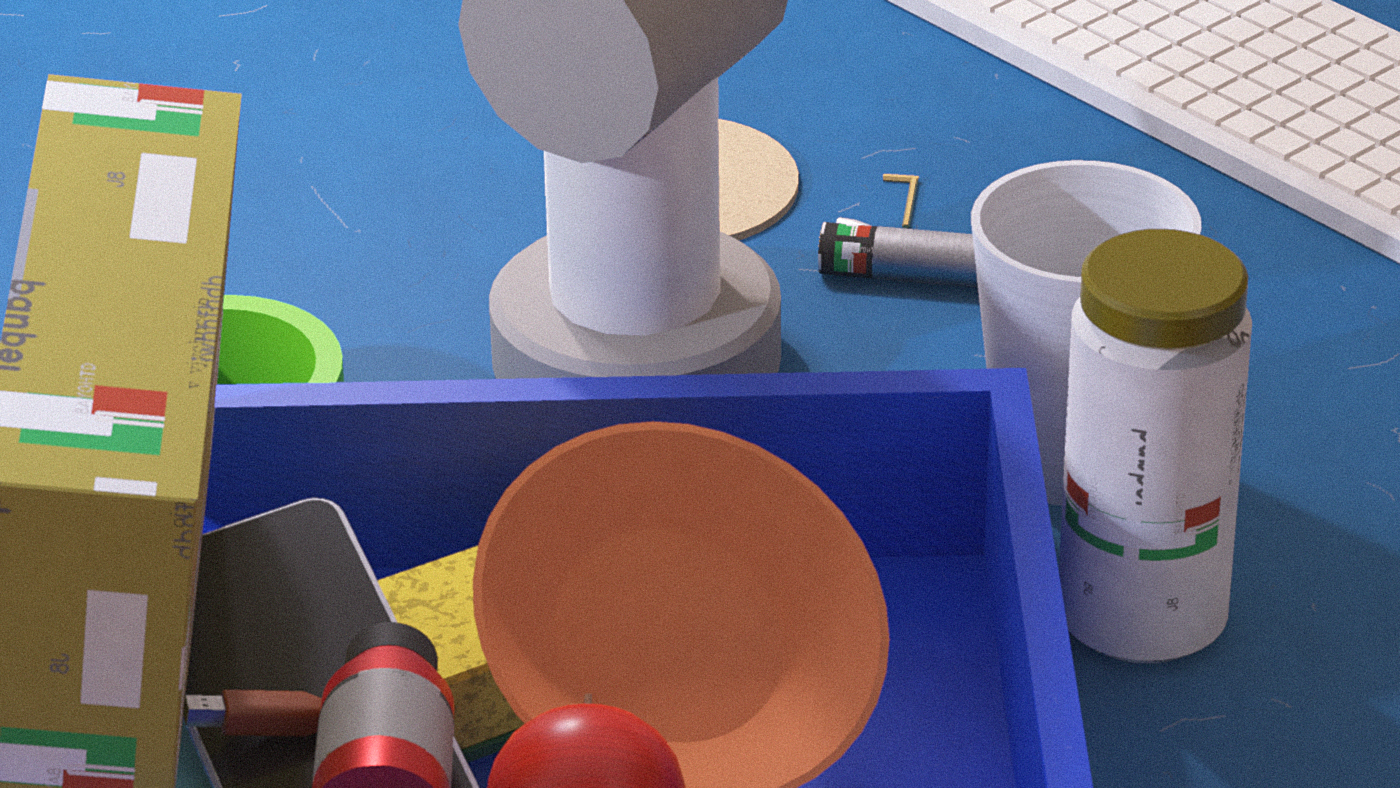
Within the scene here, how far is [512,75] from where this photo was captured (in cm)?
139.6

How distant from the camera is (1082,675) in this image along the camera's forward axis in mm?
1340

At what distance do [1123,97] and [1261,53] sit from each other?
6.9 cm

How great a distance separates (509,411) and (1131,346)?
0.225m

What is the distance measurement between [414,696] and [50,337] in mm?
162

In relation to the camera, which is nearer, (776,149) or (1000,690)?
(1000,690)

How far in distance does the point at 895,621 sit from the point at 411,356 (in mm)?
252

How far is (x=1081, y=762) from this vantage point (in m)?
1.186

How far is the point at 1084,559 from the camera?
4.352 feet

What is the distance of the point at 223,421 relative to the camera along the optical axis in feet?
4.440

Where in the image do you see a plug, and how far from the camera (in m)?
(255, 712), 1.232 m

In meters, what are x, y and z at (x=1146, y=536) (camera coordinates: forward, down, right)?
(1.307, 0.048, 0.151)

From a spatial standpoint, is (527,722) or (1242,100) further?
(1242,100)

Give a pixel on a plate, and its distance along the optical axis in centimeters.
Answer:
(685, 601), 128.5 centimeters

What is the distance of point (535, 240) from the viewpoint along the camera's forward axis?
5.174ft

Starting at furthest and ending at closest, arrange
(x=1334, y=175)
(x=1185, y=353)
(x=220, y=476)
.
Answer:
(x=1334, y=175) > (x=220, y=476) > (x=1185, y=353)

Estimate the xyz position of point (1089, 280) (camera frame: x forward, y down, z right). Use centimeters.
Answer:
(127.7, -3.8, 12.9)

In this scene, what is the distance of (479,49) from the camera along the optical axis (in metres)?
1.399

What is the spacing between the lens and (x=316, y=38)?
1.718 meters
